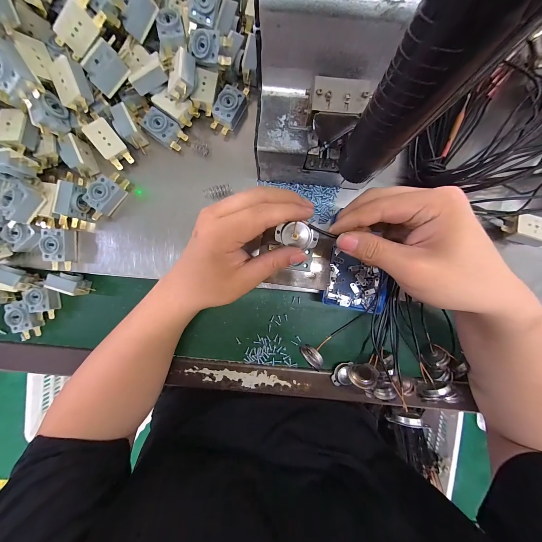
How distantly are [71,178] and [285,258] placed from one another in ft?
0.872

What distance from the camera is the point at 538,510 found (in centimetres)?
19.4

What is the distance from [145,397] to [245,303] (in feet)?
0.511

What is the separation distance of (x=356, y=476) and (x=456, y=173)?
332mm

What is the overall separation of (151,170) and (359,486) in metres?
0.426

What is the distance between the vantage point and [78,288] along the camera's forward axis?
28.3cm

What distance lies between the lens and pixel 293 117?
19.8 cm

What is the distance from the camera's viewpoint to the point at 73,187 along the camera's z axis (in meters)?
0.256

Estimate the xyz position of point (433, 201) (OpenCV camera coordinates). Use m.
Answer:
(0.108, -0.046, 0.153)

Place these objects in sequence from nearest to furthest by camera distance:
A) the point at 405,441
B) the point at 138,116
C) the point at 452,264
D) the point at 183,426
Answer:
1. the point at 452,264
2. the point at 138,116
3. the point at 183,426
4. the point at 405,441

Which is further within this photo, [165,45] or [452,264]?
[165,45]

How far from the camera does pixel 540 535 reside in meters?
0.183

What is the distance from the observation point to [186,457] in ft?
0.885

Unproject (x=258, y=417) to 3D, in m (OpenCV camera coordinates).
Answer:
(-0.016, 0.187, 0.294)

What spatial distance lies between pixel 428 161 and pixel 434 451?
1.088 meters

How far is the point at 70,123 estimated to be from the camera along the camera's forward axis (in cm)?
25.3

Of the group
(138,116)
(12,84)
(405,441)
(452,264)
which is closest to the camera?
(452,264)

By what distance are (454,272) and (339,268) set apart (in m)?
0.129

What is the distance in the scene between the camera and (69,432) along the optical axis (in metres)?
0.227

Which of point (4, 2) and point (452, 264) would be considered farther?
point (4, 2)

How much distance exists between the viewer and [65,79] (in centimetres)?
23.1

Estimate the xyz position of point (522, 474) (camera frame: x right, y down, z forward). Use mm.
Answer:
(235, 190, 215)
